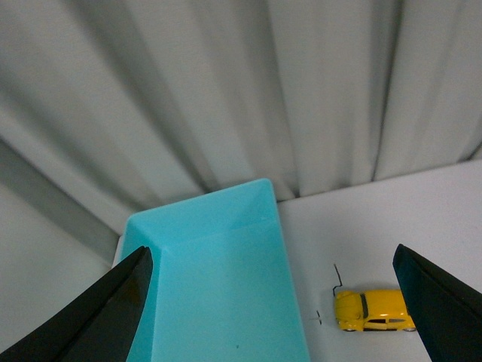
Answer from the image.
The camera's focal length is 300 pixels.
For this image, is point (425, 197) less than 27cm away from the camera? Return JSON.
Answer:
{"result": false}
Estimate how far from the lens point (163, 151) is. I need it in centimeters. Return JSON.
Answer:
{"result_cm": 40.1}
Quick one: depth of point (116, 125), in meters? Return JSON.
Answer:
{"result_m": 0.366}
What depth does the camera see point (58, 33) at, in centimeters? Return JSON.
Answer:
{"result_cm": 27.7}
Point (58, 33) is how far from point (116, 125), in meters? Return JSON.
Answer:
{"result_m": 0.113}
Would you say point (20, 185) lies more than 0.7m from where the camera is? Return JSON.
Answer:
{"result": false}
